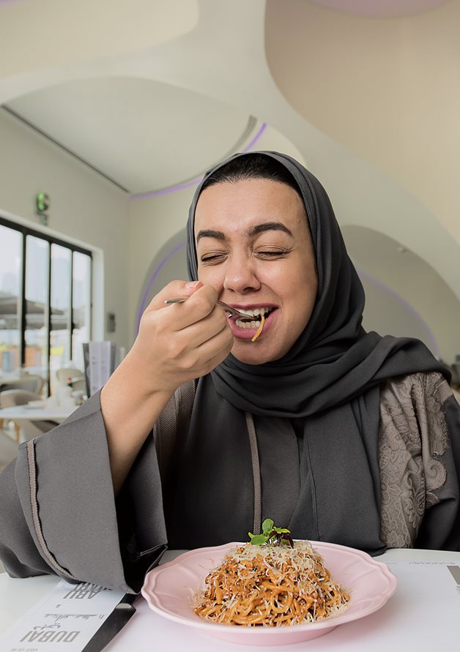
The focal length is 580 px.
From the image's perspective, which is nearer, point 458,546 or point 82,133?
point 458,546

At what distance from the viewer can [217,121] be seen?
7.24 meters

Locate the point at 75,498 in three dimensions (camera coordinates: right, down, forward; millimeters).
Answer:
(-222, 249, 833)

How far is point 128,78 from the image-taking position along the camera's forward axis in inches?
235

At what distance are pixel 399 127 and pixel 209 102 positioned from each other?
2691mm

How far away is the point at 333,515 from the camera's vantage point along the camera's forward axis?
1048 mm

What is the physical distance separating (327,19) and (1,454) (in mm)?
3907

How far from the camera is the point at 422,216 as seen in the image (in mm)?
5250

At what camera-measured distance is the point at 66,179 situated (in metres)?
7.98

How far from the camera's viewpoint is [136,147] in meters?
7.87

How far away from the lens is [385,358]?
120cm

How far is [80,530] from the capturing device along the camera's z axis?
2.72 feet

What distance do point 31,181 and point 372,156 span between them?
14.1 feet

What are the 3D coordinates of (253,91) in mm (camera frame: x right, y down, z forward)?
(177, -1801, 4449)

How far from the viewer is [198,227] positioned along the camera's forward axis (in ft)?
3.89

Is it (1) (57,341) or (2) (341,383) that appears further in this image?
(1) (57,341)

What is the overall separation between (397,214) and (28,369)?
4923mm

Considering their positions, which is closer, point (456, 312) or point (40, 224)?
point (40, 224)

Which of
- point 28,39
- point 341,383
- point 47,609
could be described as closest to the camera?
point 47,609

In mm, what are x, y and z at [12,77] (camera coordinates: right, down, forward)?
(-1686, -1922, 4480)

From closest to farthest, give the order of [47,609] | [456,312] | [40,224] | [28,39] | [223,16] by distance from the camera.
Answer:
[47,609], [223,16], [28,39], [40,224], [456,312]

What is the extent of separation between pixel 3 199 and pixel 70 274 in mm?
2203

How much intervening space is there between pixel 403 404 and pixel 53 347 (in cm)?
761
